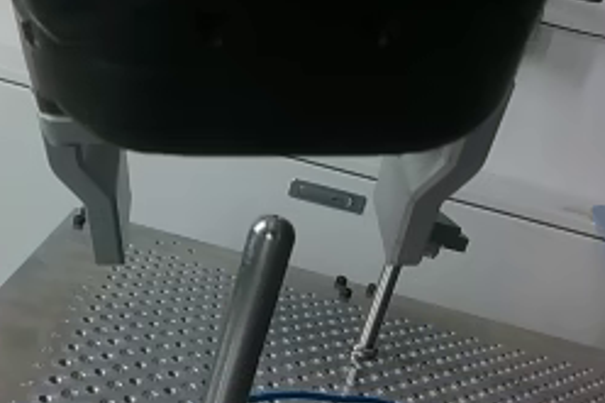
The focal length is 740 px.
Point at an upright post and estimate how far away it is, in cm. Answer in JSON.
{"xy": [242, 357], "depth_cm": 19.0}
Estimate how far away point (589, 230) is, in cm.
110.1
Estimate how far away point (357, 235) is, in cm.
109.9
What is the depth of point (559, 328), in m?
1.13
